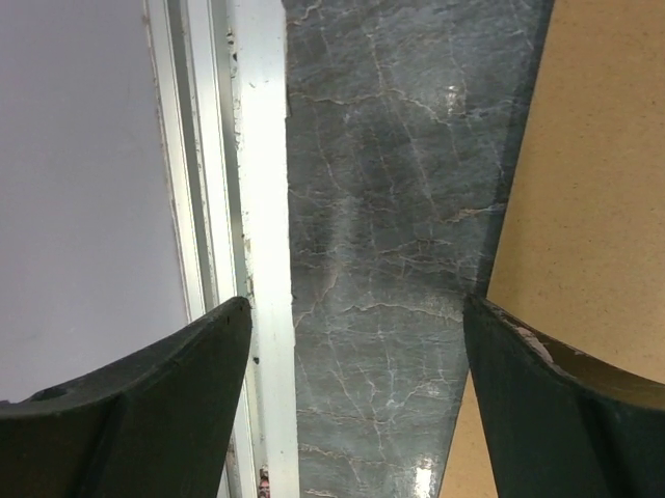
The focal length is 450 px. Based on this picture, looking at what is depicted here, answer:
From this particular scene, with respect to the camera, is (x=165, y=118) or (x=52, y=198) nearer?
(x=52, y=198)

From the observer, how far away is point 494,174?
0.429 ft

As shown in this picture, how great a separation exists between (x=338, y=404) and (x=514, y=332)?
0.329ft

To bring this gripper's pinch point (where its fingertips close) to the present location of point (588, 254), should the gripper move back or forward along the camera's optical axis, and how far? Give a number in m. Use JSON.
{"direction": "back", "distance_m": 0.019}

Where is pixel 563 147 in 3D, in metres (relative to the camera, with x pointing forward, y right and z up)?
(0.121, 0.065, 0.028)

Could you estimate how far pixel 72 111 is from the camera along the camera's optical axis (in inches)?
6.82

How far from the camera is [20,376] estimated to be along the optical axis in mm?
167

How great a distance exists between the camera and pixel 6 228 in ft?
0.51

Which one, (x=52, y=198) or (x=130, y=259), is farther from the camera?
(x=130, y=259)

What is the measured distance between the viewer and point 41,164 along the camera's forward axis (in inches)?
6.47

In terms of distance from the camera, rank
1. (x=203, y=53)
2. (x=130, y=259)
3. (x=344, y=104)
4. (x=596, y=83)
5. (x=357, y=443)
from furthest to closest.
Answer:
(x=130, y=259) → (x=357, y=443) → (x=203, y=53) → (x=344, y=104) → (x=596, y=83)

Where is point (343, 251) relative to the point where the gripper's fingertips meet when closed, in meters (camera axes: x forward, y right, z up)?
(0.008, -0.004, 0.018)

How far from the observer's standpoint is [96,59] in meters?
0.18

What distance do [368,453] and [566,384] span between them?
5.25 inches

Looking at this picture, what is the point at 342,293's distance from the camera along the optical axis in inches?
6.43

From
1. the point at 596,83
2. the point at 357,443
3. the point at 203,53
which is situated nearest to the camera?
the point at 596,83

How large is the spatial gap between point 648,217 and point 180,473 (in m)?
0.14

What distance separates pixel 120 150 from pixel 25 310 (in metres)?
0.07

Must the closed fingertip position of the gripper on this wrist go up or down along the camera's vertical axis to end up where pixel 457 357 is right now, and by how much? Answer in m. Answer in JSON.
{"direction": "down", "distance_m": 0.020}

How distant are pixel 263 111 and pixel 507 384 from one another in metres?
0.12

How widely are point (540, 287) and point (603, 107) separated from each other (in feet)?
0.18

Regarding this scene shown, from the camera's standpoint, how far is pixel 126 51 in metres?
0.19

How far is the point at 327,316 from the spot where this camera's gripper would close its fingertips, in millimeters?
23

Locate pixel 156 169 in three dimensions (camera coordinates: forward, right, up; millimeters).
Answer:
(221, -84, 38)

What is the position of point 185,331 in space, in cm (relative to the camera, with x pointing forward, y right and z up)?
(11.3, -3.6, -2.0)

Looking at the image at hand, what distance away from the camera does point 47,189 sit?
168 millimetres

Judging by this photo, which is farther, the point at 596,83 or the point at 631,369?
the point at 631,369
